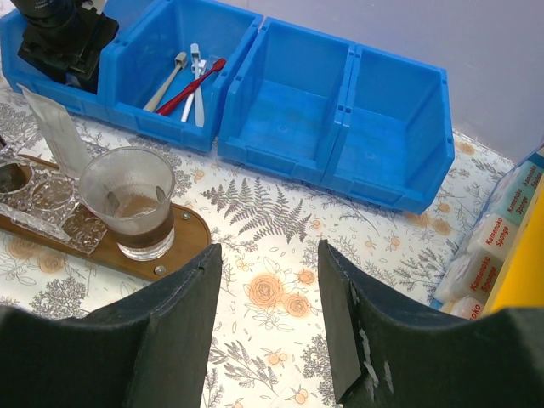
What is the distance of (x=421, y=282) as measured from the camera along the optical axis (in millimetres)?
449

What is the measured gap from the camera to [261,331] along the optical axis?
0.38m

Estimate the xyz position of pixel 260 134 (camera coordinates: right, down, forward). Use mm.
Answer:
(-19, -118, 542)

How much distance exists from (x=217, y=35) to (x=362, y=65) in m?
0.25

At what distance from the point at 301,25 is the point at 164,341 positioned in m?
0.74

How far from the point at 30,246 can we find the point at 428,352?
0.46 m

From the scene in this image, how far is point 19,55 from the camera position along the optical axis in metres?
0.43

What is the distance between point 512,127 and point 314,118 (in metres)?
0.37

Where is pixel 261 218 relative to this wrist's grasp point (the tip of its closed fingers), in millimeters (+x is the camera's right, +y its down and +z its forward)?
(-14, -4, 313)

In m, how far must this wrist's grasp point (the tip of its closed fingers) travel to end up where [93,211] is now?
0.20

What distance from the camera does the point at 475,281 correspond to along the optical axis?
381mm

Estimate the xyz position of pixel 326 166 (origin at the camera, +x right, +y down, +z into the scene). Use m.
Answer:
(0.073, -0.056, 0.448)

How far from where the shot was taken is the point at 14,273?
1.222ft

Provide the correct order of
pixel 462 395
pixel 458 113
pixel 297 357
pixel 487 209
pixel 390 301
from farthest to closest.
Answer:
pixel 458 113 > pixel 487 209 > pixel 297 357 > pixel 390 301 > pixel 462 395

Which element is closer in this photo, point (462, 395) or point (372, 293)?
point (462, 395)

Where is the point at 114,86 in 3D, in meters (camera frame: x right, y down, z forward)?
(-0.210, -0.162, 0.440)

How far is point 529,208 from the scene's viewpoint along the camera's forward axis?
0.37 m

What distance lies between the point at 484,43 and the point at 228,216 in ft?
1.65

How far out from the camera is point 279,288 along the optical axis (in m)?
0.41

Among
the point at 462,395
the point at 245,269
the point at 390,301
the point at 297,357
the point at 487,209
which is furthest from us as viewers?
the point at 487,209

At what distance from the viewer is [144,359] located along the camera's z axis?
2.41 inches

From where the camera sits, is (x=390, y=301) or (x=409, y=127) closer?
(x=390, y=301)

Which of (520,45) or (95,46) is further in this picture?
(520,45)

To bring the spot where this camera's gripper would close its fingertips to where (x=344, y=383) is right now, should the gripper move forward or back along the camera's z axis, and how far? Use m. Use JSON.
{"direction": "back", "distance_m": 0.055}

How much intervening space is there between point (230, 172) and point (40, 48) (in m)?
0.29

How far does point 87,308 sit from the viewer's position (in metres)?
0.36

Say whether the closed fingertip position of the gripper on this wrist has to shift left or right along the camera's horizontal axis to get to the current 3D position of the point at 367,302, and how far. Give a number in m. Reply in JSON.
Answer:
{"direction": "right", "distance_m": 0.025}
